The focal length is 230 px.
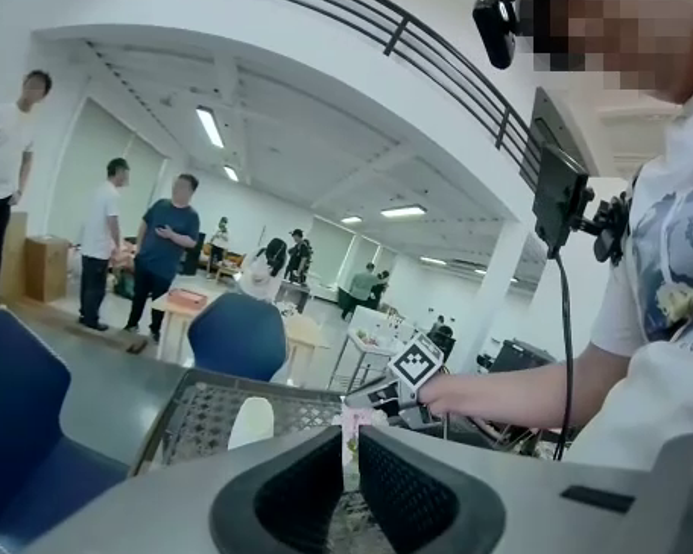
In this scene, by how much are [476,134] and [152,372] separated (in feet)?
10.935

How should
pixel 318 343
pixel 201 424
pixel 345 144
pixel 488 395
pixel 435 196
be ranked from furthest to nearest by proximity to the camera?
pixel 435 196, pixel 345 144, pixel 318 343, pixel 201 424, pixel 488 395

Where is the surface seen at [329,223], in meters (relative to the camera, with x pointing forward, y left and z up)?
(5.489, 0.412, 1.273)

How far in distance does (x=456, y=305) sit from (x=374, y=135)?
4.497 m

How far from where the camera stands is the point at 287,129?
2.911m

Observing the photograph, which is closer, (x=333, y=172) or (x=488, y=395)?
(x=488, y=395)

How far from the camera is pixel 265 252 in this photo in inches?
83.24

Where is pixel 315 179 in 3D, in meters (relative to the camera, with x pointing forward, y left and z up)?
(4.576, 0.622, 1.981)

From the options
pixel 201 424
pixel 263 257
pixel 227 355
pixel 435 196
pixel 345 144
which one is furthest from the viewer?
pixel 435 196

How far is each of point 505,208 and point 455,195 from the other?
0.916m

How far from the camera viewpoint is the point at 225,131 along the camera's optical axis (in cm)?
338.7

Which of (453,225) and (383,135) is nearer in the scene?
(383,135)

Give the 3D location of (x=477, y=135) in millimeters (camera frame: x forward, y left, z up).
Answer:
(1933, -1242, 1408)

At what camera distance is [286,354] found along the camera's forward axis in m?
0.969

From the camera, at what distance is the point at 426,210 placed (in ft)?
11.248

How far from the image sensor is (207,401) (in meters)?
0.514

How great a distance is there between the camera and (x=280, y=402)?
0.632 metres

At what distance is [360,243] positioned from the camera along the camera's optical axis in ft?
17.574

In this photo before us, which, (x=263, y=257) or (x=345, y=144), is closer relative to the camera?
(x=263, y=257)

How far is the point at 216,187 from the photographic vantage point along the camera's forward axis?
5.168 meters

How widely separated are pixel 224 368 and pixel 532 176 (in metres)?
3.982

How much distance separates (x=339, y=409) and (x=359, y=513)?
0.388 metres

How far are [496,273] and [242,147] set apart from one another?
467.9 cm
